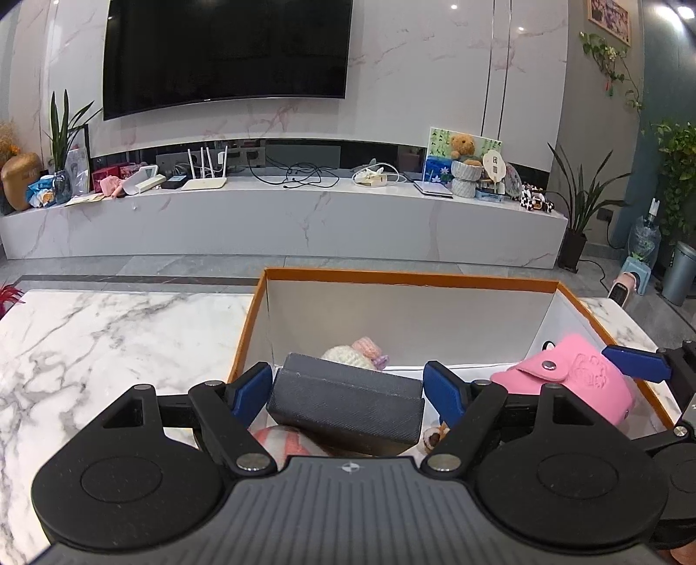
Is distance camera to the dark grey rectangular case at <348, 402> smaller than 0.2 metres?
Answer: yes
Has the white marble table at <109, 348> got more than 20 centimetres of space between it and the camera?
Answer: yes
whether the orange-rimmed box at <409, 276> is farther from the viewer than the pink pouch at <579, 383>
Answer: yes
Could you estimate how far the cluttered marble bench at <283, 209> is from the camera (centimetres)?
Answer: Looks like 129.2 centimetres.
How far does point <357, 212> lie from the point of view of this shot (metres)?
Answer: 1.327 metres from the camera.
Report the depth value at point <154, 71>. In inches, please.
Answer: It's 40.0 inches away.
